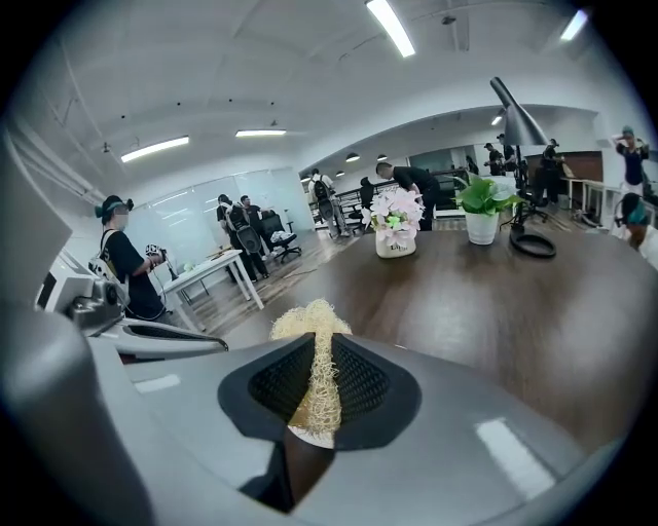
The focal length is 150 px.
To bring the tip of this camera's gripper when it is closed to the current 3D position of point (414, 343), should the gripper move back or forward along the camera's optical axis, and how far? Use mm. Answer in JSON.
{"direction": "forward", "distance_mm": 83}

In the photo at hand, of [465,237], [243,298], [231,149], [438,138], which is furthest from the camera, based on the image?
[231,149]

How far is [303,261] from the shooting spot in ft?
9.289

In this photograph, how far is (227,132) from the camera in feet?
8.496

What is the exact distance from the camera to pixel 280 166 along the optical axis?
406.0 cm

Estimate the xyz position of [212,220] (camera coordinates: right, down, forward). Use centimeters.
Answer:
(-261.2, -90.9, 301.7)

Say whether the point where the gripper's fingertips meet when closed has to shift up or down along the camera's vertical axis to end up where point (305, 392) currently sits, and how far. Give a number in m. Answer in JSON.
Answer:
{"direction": "down", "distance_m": 0.046}

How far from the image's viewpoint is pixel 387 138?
3.239 meters

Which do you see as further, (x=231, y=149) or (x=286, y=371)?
(x=231, y=149)

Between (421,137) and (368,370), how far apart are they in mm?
4667

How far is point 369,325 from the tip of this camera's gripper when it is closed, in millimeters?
173

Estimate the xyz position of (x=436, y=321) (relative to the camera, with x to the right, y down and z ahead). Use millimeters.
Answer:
(172, 96, 209)

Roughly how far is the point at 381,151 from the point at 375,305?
15.039 feet

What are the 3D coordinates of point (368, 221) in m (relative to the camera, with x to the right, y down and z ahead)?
(0.120, -0.114, 0.440)

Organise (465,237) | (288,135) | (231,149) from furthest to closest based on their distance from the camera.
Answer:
(288,135) > (231,149) > (465,237)

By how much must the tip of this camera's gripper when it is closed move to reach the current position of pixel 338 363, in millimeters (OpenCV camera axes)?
(15, 18, -10)

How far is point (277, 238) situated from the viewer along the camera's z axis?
2.987 metres

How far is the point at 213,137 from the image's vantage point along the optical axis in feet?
8.379

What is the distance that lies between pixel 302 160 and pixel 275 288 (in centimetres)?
390.6

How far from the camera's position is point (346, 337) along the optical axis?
0.317 feet

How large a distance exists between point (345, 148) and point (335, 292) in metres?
4.150

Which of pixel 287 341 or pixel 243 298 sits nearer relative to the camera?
pixel 287 341

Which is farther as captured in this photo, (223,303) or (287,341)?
(223,303)

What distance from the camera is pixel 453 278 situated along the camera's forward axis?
10.90 inches

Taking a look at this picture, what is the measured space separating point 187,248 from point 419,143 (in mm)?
5851

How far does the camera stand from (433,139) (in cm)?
270.7

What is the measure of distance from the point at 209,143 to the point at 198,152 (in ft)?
1.080
